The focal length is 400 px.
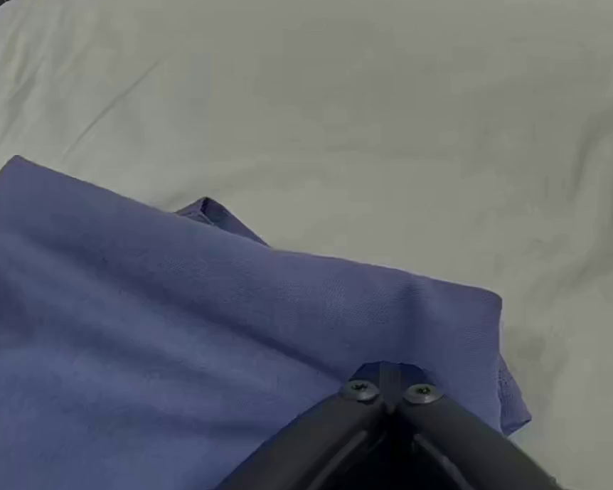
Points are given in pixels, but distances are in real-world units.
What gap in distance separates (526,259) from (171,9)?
0.430 m

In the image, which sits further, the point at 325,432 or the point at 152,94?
the point at 152,94

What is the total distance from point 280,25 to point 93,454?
326 millimetres

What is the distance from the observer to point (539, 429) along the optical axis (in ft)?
0.346

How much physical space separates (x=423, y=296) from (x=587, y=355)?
0.069 meters

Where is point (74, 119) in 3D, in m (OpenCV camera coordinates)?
(-0.179, -0.086, 0.268)

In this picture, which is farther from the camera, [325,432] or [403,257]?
[403,257]

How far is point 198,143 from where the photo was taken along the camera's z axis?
8.63 inches

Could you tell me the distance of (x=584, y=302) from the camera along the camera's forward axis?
4.91 inches

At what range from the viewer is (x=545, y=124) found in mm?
183

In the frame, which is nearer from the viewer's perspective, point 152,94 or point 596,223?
point 596,223

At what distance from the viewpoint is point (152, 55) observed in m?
0.308

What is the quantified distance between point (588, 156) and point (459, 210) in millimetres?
81

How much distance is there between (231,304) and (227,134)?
96mm

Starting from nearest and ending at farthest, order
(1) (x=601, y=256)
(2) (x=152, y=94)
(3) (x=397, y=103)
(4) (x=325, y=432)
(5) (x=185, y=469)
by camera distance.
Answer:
1. (4) (x=325, y=432)
2. (1) (x=601, y=256)
3. (5) (x=185, y=469)
4. (3) (x=397, y=103)
5. (2) (x=152, y=94)

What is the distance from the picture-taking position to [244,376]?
0.582 ft

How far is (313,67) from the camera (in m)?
0.250

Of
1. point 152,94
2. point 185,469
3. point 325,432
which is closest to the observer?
point 325,432

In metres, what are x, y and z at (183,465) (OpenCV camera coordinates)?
(-0.059, 0.100, 0.165)

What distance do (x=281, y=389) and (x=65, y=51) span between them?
0.424 meters

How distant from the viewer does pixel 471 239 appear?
151 millimetres

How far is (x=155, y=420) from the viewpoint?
176 mm

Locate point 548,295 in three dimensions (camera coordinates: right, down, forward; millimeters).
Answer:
(87, 21, 130)
